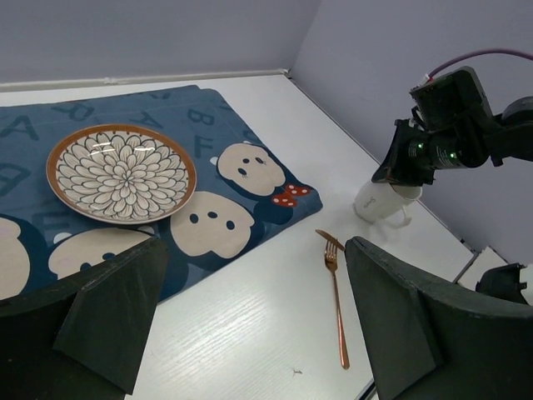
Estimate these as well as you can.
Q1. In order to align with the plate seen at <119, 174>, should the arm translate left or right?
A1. I'm going with left.

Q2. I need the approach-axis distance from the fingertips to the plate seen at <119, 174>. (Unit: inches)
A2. 10.8 inches forward.

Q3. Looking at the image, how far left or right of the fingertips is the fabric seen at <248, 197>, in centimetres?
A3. Roughly 2.9 centimetres left for the fabric seen at <248, 197>.

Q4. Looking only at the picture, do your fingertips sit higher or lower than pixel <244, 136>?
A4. In the picture, the fingertips appear lower than pixel <244, 136>.

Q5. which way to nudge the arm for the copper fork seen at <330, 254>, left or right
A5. Going by the photo, right.

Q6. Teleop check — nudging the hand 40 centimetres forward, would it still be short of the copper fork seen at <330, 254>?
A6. No

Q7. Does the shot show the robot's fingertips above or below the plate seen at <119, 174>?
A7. In the shot, the robot's fingertips are below the plate seen at <119, 174>.

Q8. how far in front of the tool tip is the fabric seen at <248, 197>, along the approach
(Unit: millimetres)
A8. Close to 294 millimetres.

